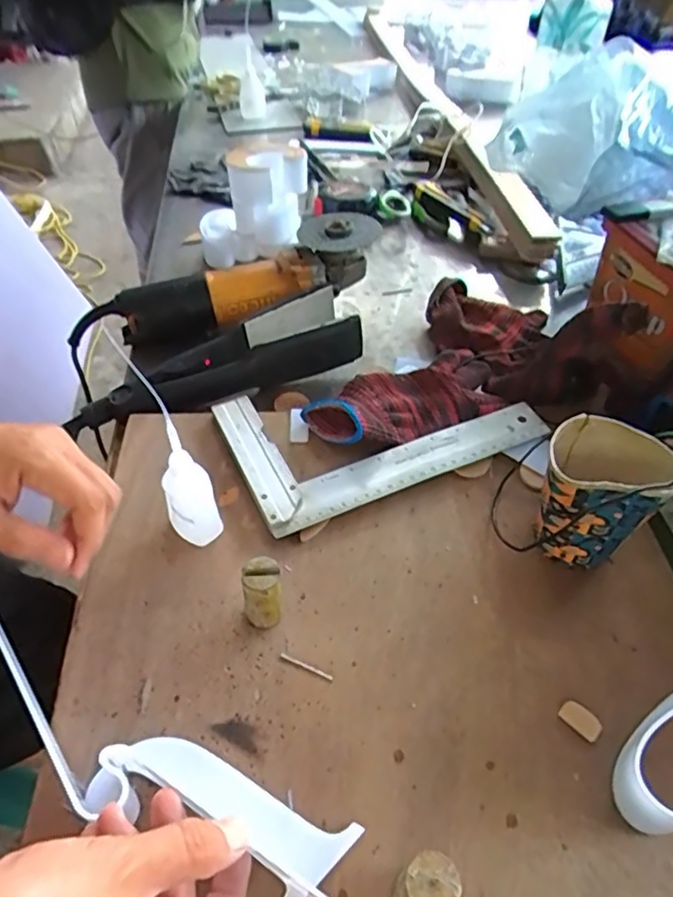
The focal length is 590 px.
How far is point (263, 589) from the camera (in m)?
0.376
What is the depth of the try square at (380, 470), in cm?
52.0
